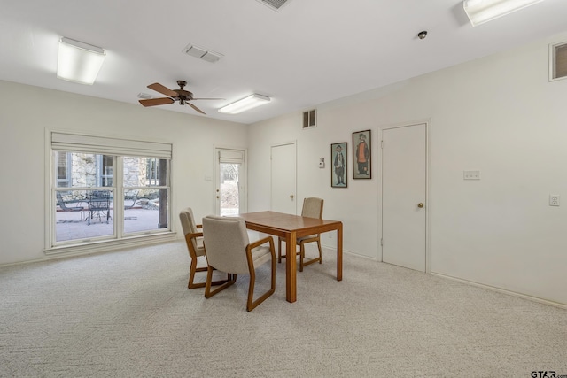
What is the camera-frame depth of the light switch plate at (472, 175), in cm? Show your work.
Edges: (463, 175), (480, 175)
Physical size across the line of sight: about 20.0 cm
Size in the image = 480 - 463 = 17 px
Focal length: about 250 px
Distance from the camera = focal length * physical size / size in the image = 250 * 20.0 / 17 = 294.1 cm
